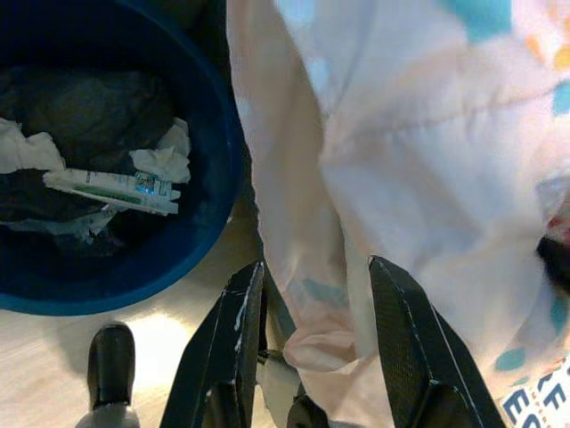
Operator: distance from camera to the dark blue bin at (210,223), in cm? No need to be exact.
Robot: about 38 cm
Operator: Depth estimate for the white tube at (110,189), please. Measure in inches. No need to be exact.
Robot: about 15 in
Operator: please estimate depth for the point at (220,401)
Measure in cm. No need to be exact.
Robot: about 7 cm
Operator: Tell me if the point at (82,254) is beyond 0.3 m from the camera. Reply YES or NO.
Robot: YES
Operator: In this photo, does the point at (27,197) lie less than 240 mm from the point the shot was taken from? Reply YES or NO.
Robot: NO
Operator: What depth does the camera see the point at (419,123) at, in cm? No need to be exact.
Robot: about 12 cm
